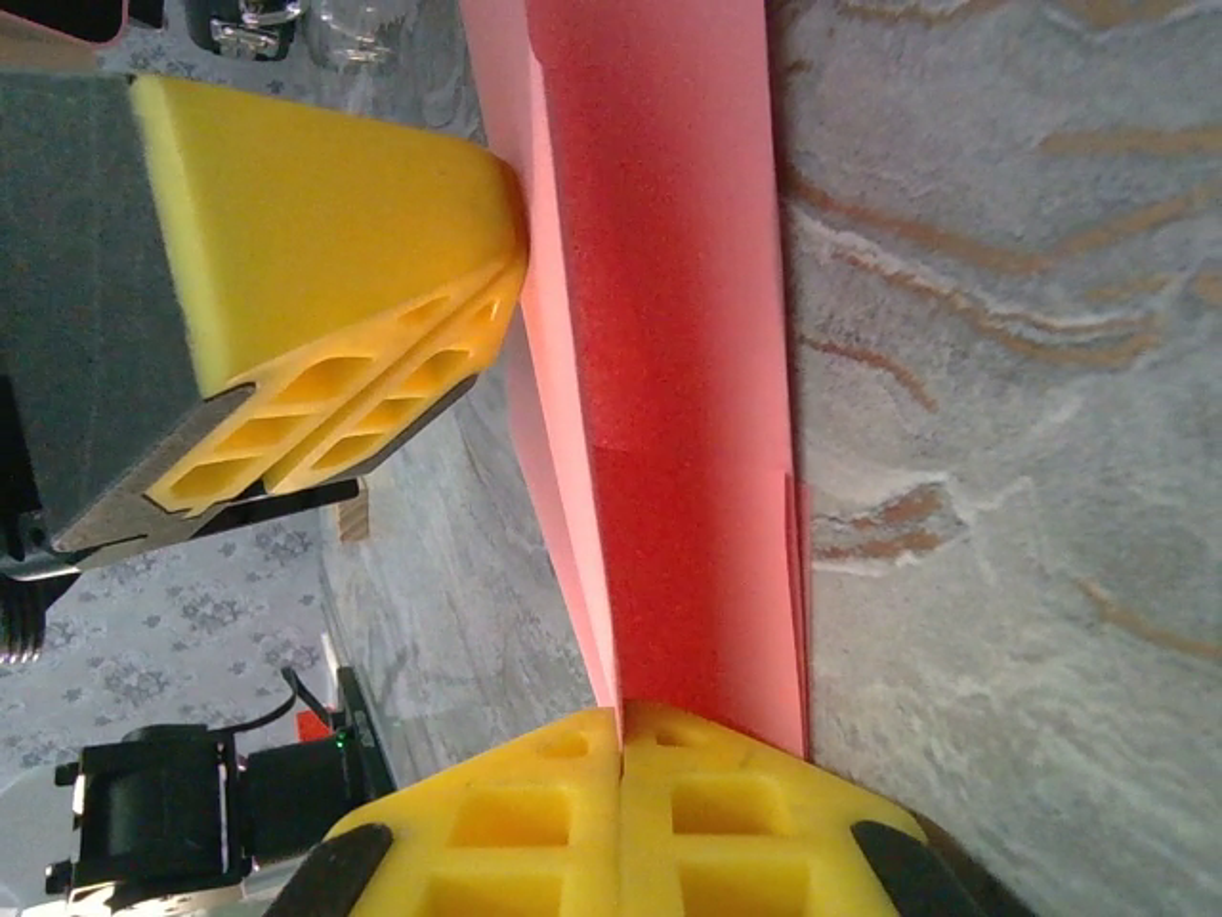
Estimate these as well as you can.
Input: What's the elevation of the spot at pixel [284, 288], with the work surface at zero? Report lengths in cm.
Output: ~4.8 centimeters
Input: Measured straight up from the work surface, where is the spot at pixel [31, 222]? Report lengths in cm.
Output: ~7.3 centimeters
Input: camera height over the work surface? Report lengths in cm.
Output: ~5.2 centimeters
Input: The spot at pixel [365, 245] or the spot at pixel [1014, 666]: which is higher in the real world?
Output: the spot at pixel [365, 245]
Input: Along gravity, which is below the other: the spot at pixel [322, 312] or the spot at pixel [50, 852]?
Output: the spot at pixel [322, 312]
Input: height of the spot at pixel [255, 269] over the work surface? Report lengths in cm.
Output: ~5.0 centimeters
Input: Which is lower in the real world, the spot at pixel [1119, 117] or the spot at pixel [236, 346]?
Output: the spot at pixel [1119, 117]
